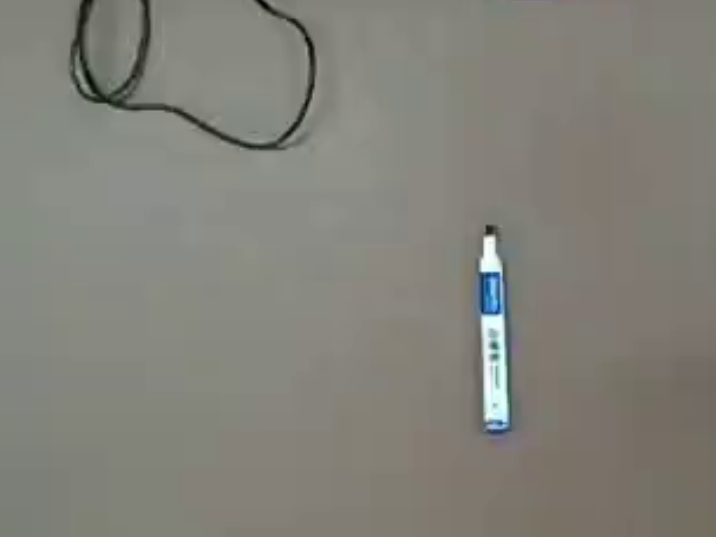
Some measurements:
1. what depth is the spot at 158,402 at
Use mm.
644 millimeters
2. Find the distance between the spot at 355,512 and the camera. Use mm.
622 millimeters
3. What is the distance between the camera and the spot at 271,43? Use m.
0.614 meters
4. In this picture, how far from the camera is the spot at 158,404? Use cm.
64.4 centimeters
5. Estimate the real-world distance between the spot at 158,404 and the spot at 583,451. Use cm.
29.0 centimeters
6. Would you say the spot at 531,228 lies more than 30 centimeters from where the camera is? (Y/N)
Y
